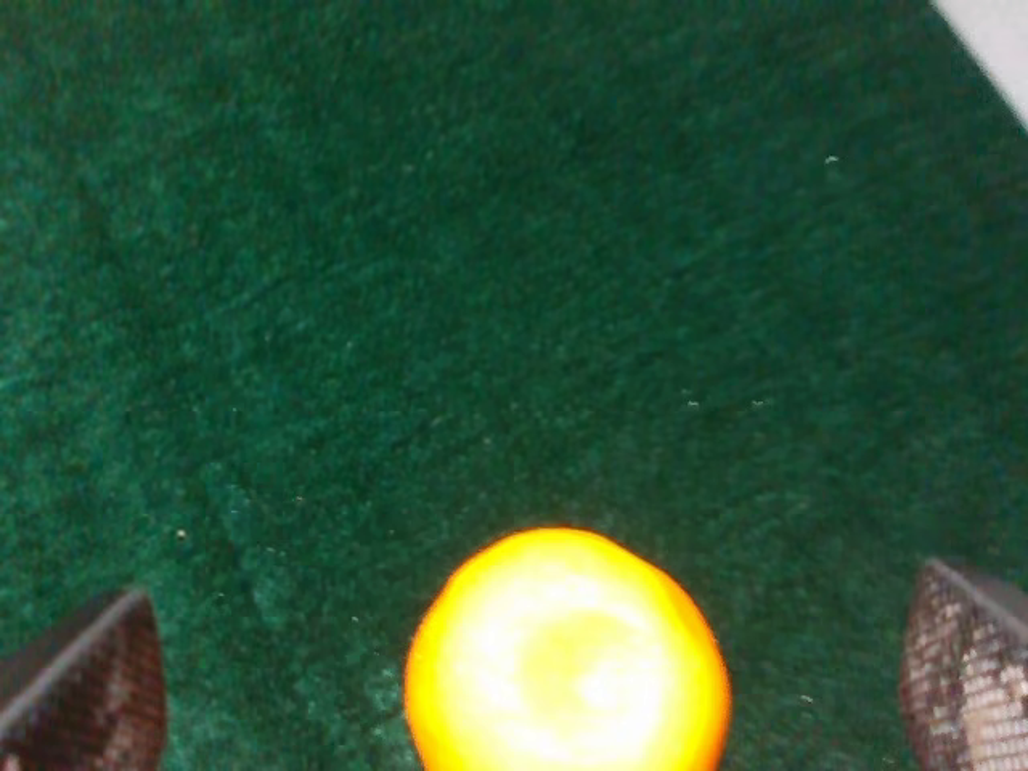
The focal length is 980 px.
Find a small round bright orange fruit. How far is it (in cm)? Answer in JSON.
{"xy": [562, 657], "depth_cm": 21.5}
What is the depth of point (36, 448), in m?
0.282
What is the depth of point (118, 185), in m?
0.306
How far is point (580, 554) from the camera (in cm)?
22.7
